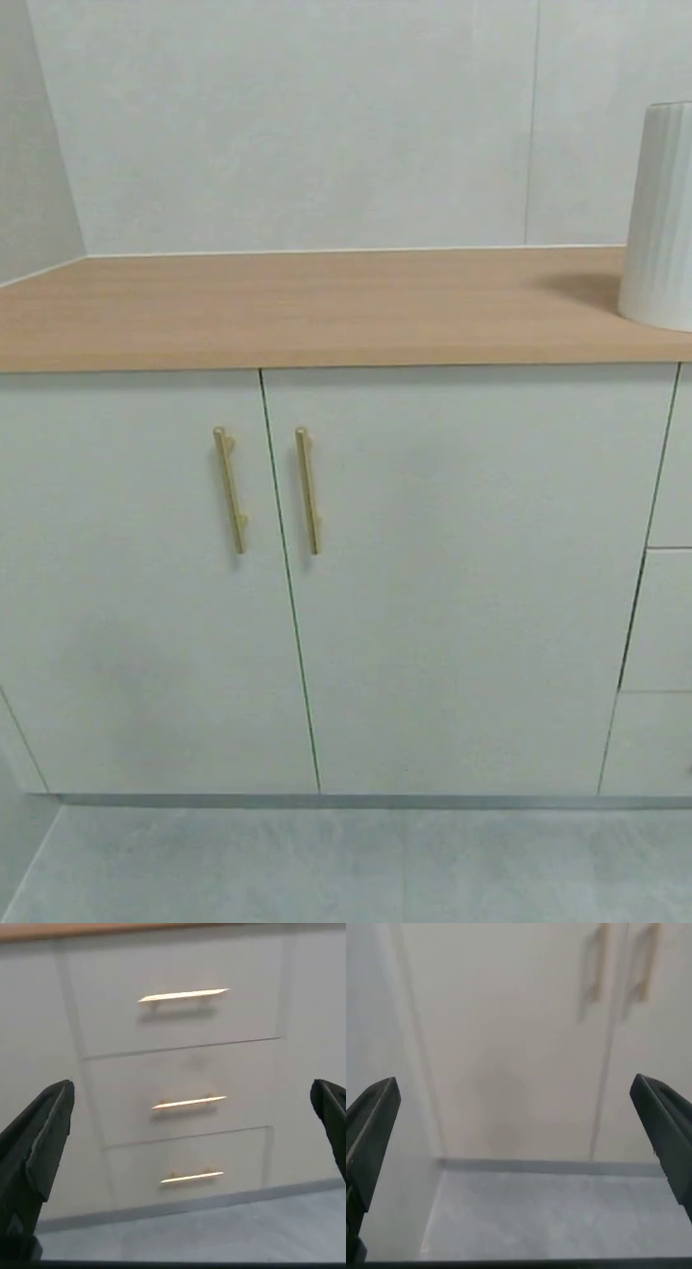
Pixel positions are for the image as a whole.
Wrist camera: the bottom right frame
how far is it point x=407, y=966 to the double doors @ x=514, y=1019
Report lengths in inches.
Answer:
9 in.
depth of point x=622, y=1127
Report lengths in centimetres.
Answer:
81 cm.
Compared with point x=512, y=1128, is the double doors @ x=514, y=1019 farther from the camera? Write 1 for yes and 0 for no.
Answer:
0
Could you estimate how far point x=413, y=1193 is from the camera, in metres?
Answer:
0.74 m.
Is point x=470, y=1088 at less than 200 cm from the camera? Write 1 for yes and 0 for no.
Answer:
1
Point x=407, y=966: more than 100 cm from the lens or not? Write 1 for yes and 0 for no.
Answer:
0
